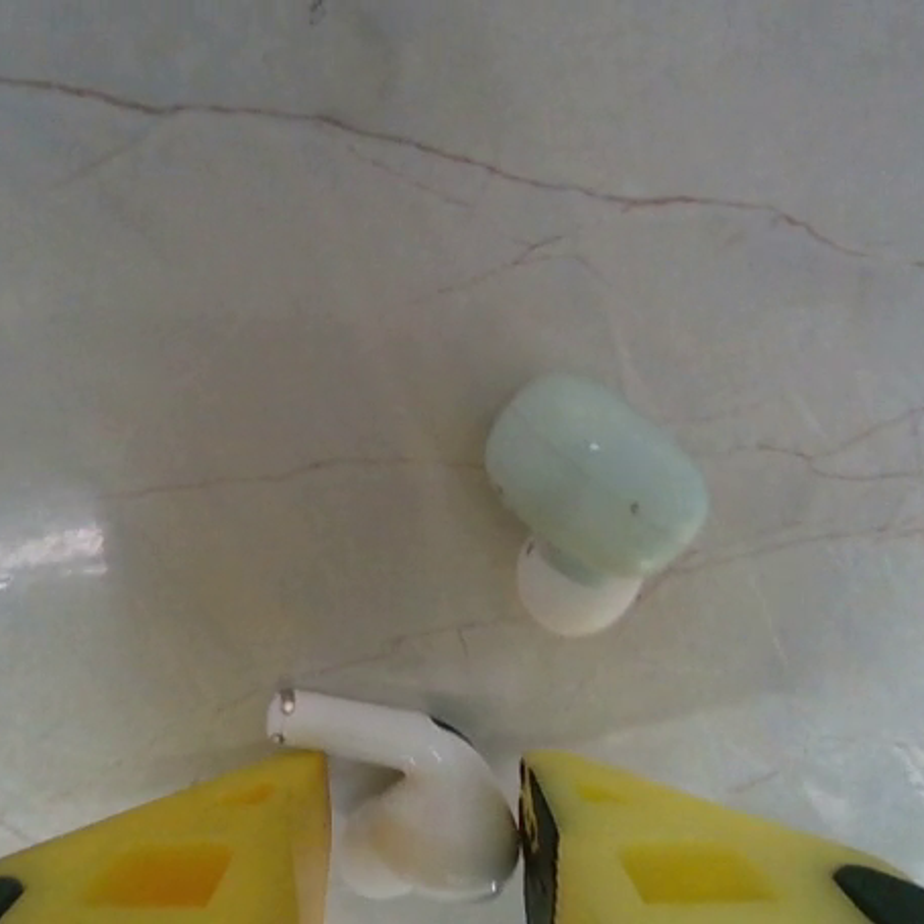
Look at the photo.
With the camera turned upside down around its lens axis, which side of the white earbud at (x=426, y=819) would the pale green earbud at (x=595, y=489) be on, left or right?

left

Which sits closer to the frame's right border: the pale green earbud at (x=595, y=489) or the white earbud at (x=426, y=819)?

the pale green earbud

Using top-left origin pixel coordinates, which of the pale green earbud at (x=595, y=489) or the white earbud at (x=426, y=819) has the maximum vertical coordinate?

the white earbud

